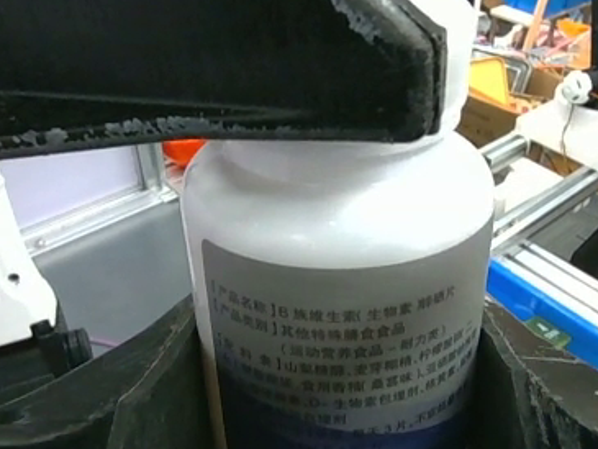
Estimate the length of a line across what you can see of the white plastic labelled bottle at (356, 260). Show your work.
Physical size ≈ 4.6 cm
Edges: (193, 277), (488, 247)
Size in the image = √((488 - 193)² + (277 - 247)²) = 297 px
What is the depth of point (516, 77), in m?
2.445
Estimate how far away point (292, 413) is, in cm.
9.9
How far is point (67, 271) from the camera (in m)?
0.751
